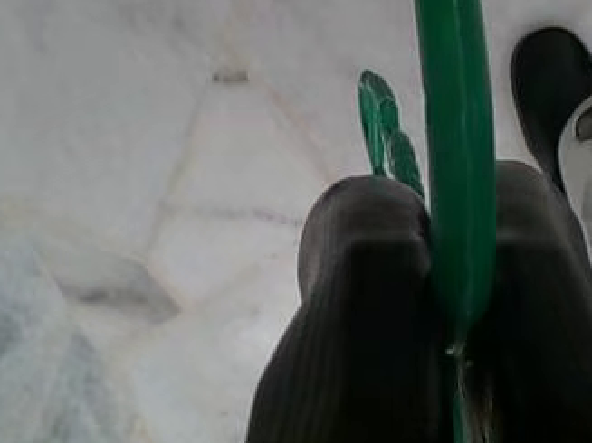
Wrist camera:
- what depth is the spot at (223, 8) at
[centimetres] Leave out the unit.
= 63.6
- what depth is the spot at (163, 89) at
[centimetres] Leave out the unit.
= 67.2
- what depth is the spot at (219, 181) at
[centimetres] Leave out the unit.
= 68.6
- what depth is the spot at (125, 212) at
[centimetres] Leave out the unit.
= 71.8
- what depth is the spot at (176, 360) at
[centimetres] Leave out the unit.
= 75.3
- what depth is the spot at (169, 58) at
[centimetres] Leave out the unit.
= 66.2
